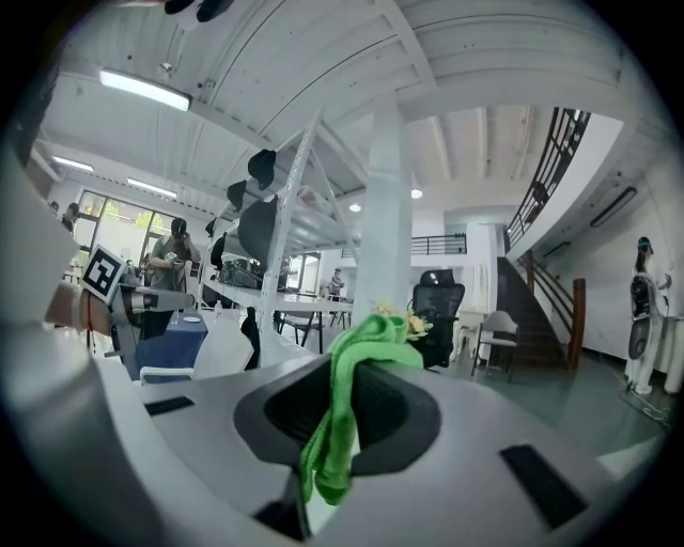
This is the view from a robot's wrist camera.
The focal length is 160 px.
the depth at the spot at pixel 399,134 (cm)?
82.3
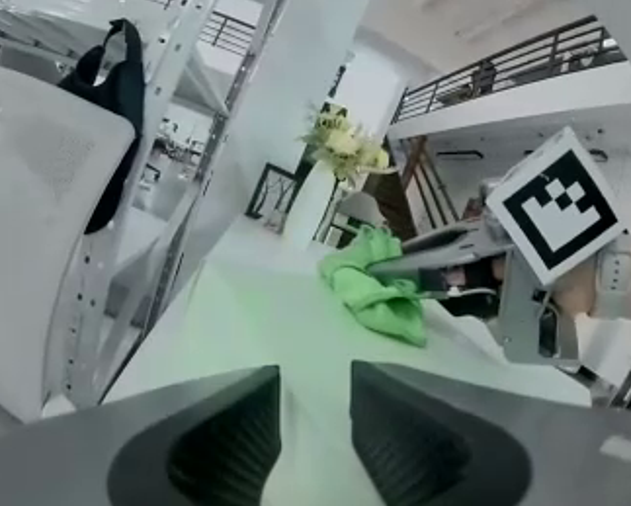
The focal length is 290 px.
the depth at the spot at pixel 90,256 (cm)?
34.5
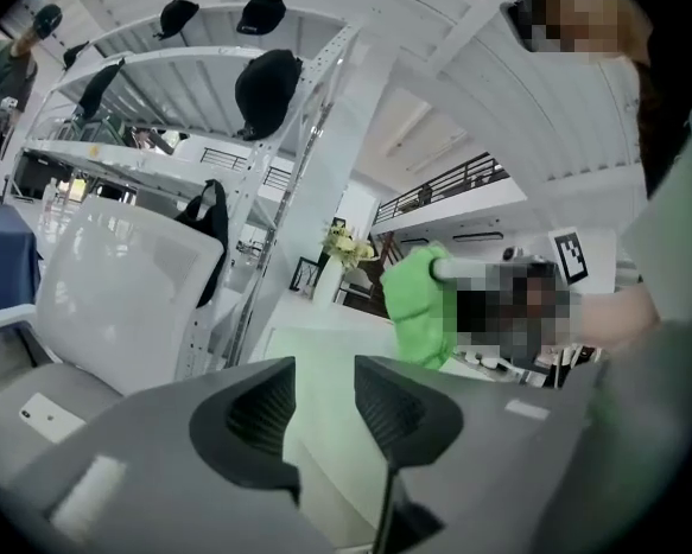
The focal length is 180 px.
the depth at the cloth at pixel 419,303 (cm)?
18.4
